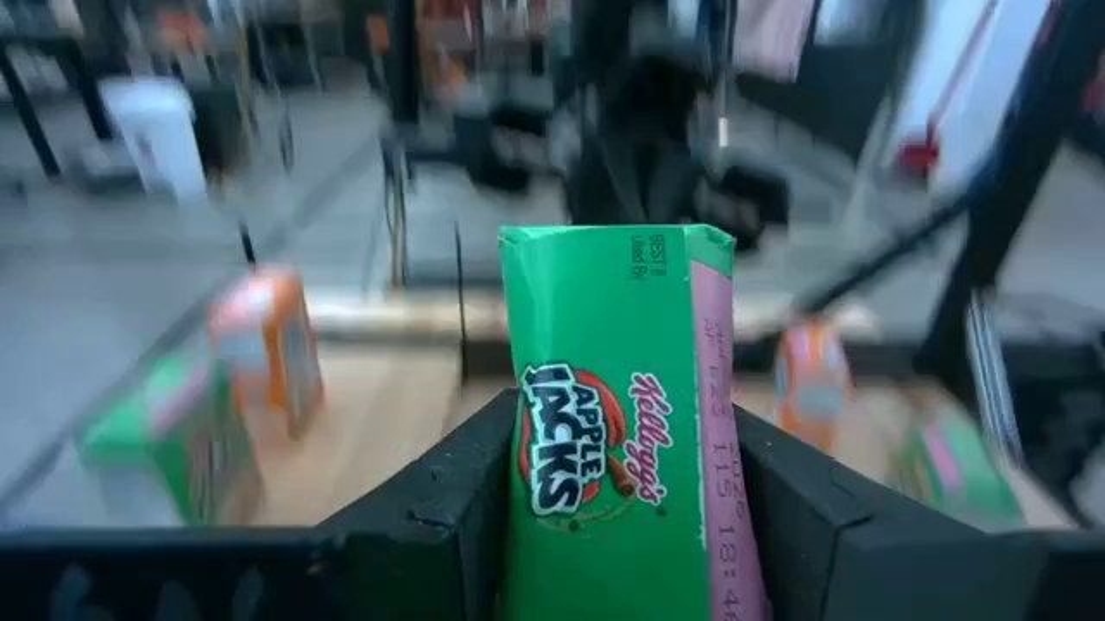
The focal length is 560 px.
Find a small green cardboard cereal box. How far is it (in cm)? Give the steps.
Pixel: (631, 542)
Edges: (516, 425), (734, 422)
Span in pixels = sqrt((734 - 516)**2 + (425 - 422)**2) = 218 px
Physical span ~ 3.1 cm
Distance from the camera = focal length * physical span / span in pixels = 560 * 3.1 / 218 = 8.0 cm
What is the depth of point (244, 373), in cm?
41.3
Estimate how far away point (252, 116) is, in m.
4.484
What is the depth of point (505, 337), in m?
0.650
